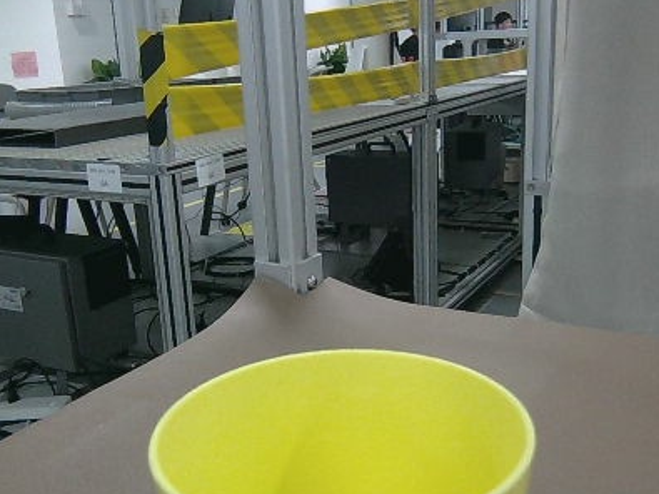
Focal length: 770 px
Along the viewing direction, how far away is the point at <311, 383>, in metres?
0.198 m.

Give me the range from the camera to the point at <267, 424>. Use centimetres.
19.4 cm.

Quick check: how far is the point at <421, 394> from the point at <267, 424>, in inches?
1.5 in.

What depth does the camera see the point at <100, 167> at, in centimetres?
141.0 cm.

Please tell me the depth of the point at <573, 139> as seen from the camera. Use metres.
0.974 m.

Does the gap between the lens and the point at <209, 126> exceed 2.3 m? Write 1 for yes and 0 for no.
0

